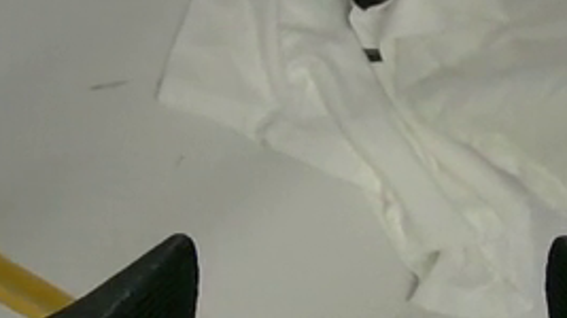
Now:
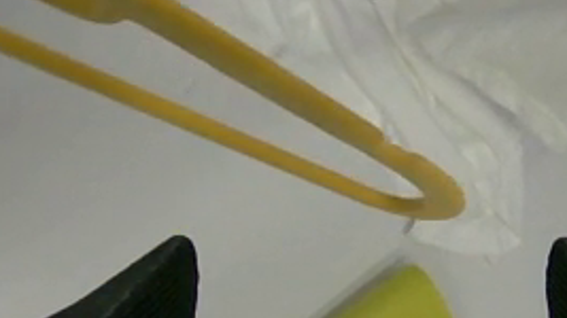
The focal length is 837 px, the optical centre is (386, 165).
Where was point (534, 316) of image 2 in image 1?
out of view
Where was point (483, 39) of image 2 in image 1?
[476, 102]
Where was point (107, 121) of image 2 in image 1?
[96, 192]
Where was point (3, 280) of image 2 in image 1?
out of view
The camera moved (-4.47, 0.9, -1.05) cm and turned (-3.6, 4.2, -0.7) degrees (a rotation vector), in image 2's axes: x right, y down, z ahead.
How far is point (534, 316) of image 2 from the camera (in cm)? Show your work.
Same point in image 1: out of view, so can't triangulate
Estimated depth ~ 68.4 cm
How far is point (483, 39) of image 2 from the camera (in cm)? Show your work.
Same point in image 1: (476, 102)
Lens distortion: small
With the camera's turn undone = (476, 102) rotated by (3.6, -4.2, 0.7) degrees = (416, 50)
Disparity in x = 416 - 483 = -67 px
Pixels from centre = 416 - 386 = 30 px
Depth = (focal length * move right - pixels from centre * move ahead) / disparity = (837 * (-4.47) - 30 * (-1.05)) / (-67) = (-3741.39 - (-31.5)) / (-67) = -3709.89 / (-67) = 55.4 cm
